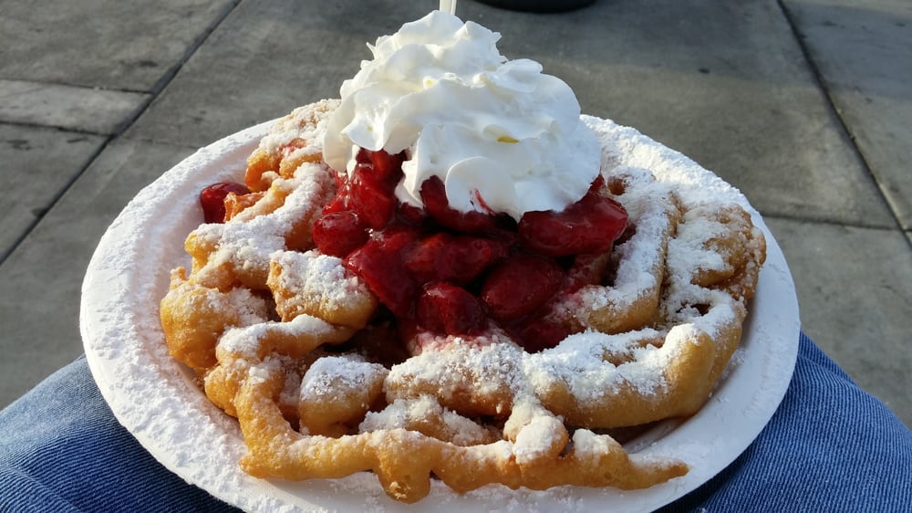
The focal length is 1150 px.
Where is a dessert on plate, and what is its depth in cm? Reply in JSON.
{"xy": [461, 280], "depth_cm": 36.9}
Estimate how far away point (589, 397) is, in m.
0.337
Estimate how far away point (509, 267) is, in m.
0.369
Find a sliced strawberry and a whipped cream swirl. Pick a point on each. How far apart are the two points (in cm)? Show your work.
Sliced strawberry: pixel (451, 257), depth ≈ 36.6 cm
Whipped cream swirl: pixel (466, 120), depth ≈ 38.2 cm
Offset in the image plane ≈ 4.5 cm
Depth offset = 38.2 - 36.6 = 1.6 cm
Distance = √(offset in the image plane² + depth offset²) = √(4.5² + 1.6²) = 4.8 cm
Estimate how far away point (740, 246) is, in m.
0.391
